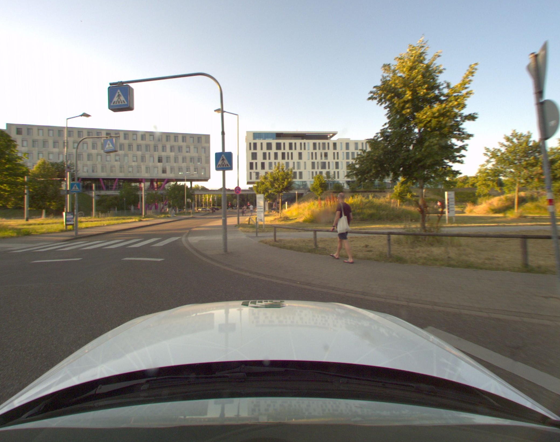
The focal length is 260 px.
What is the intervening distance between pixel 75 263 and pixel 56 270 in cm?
84

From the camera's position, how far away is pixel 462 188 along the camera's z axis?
3146 inches

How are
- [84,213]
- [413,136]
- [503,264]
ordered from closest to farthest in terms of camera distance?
[503,264]
[413,136]
[84,213]

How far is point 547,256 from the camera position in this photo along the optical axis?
7.50 metres

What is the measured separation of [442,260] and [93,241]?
51.1ft

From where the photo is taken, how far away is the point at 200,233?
50.0 ft

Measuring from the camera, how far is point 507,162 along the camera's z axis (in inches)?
840

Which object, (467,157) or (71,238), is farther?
(71,238)

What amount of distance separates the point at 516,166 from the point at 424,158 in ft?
61.9

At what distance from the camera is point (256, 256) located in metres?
8.03

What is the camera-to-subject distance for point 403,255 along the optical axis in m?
7.59

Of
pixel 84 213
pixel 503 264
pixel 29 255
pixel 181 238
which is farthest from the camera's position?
pixel 84 213

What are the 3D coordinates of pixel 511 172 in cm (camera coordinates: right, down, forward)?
(1926, -409, 2340)

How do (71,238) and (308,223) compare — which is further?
(308,223)

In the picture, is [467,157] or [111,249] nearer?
[467,157]

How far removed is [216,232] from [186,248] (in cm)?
508

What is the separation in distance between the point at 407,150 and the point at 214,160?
6.72 metres

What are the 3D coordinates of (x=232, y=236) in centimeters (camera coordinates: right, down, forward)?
(-247, 74, 1324)

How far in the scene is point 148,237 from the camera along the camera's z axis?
48.4ft

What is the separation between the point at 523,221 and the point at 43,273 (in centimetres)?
2587

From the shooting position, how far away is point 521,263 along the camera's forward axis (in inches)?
241

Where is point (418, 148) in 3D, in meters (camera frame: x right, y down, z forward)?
(4.37, -2.29, 8.60)

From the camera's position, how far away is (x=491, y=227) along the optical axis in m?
15.9
